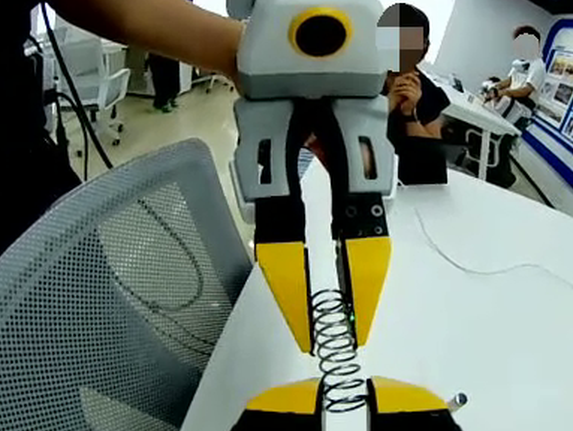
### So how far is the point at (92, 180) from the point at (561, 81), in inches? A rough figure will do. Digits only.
177

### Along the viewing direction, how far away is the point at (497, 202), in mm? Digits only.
637

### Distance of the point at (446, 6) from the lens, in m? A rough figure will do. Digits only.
3.31

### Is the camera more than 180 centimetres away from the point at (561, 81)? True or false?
true

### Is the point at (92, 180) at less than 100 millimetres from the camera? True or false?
false

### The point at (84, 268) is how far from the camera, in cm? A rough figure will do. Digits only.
22

